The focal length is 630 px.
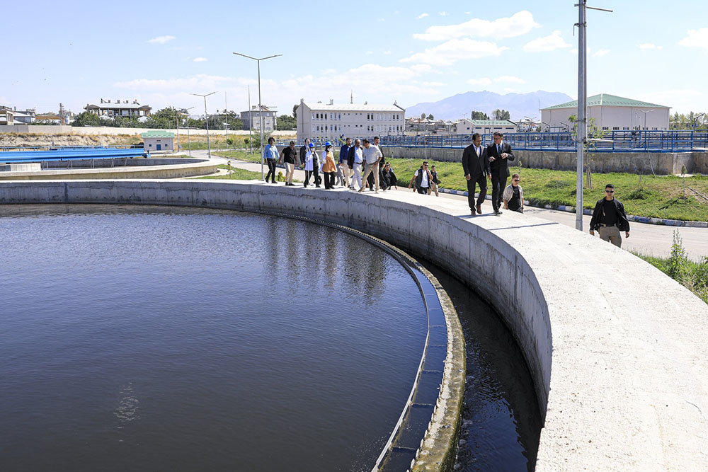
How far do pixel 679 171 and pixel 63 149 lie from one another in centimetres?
5986

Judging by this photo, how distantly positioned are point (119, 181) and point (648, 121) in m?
67.3

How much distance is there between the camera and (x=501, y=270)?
11.5 meters

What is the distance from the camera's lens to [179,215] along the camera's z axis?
87.1 ft

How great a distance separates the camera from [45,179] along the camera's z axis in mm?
35406

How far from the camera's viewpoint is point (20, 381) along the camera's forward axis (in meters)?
8.65

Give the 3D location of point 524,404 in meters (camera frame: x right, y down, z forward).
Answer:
(2.15, 2.12, 8.00)

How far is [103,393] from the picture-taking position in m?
8.19

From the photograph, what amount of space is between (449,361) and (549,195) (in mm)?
18026

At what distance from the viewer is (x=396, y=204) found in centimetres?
1898

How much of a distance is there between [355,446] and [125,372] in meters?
3.81

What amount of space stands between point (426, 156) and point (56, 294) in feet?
123

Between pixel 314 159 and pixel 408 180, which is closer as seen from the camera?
pixel 314 159

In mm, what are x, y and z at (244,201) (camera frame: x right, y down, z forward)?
(-4791, -1520, 27797)

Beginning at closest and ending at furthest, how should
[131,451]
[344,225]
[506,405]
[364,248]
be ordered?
[131,451] < [506,405] < [364,248] < [344,225]

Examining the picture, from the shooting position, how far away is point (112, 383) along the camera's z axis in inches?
334

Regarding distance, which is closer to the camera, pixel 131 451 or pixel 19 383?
pixel 131 451

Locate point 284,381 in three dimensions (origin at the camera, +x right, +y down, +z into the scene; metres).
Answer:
(-0.93, 1.95, 8.49)

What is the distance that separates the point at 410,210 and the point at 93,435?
12.2 m

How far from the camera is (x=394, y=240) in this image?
19297 mm

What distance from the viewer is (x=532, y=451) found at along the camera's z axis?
6.88 m

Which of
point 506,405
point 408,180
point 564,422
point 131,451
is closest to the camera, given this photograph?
point 564,422

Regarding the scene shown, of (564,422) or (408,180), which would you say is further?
(408,180)
